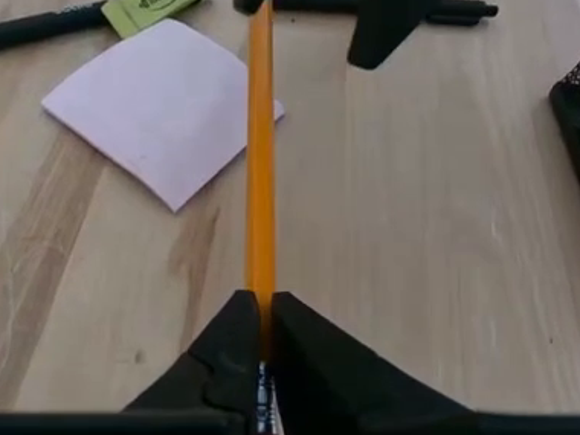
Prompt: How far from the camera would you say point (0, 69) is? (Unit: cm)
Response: 19.5

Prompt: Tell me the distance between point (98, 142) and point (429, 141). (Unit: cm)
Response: 14.4

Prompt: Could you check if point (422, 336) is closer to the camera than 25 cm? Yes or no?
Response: yes

